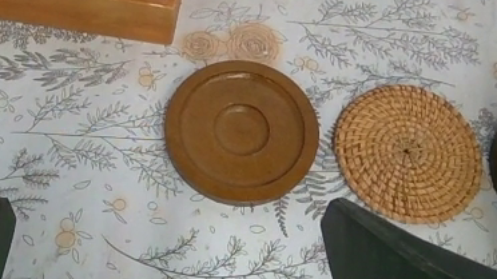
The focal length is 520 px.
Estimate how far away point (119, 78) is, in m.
0.389
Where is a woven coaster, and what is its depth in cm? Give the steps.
Pixel: (406, 150)
Edge pixels: (376, 89), (442, 221)
Size in pixels = sqrt((442 - 376)^2 + (221 - 89)^2) = 148 px
True size ≈ 10.5 cm
Distance from the camera = focal length * true size / size in pixels = 520 * 10.5 / 148 = 36.9 cm
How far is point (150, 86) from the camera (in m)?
0.388
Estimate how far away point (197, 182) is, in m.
0.352
